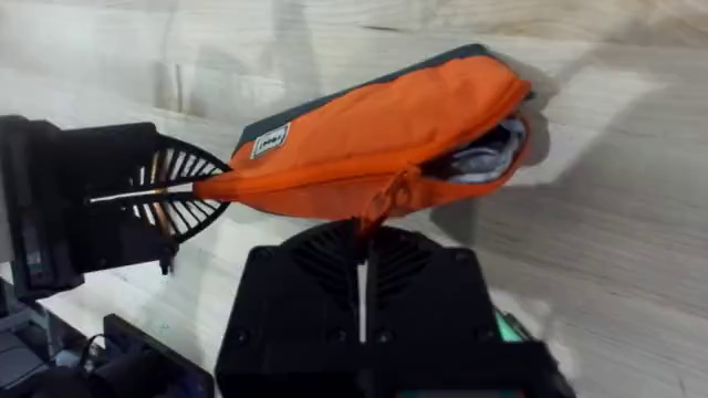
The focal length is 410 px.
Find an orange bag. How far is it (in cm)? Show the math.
Location: (345, 158)
Opposite edges: (246, 203), (520, 103)
Apparent span = sqrt((520 - 246)^2 + (203 - 103)^2) = 292 px
Real span: about 16.4 cm
Distance = focal length * real span / apparent span = 410 * 16.4 / 292 = 23.0 cm
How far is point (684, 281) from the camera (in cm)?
22.6
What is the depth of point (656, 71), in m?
0.21
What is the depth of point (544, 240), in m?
0.26
